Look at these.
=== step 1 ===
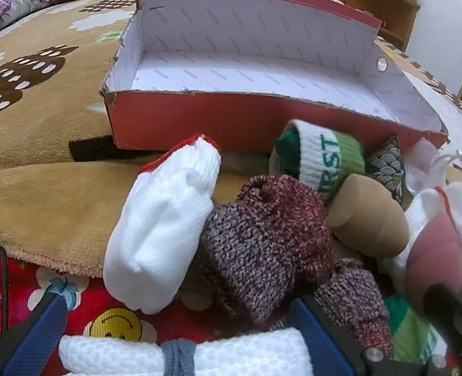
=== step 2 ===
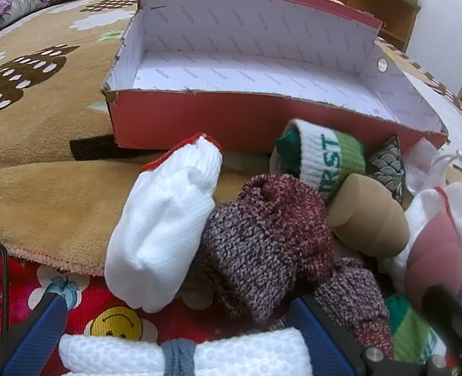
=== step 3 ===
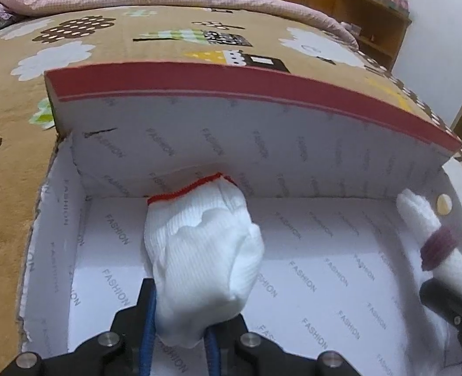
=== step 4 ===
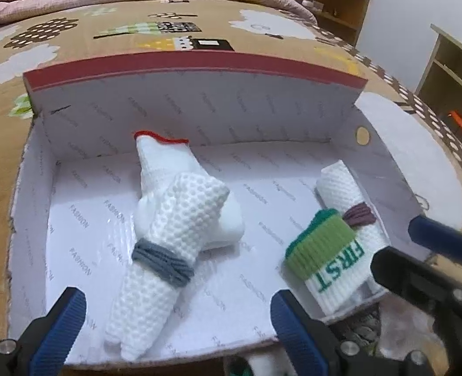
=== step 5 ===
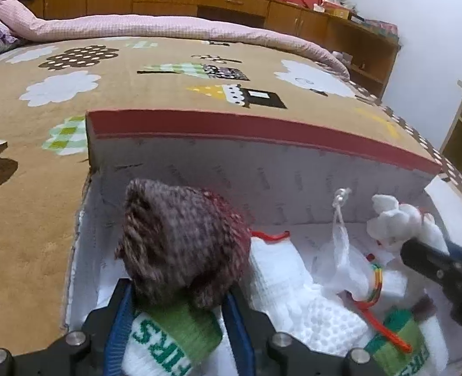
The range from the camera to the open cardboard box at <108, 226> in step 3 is 0.142m.
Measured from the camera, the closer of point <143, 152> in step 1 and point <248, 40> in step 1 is point <143, 152> in step 1.
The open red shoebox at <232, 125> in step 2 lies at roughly 0.162m from the camera.
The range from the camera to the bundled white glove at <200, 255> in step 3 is 0.081m.
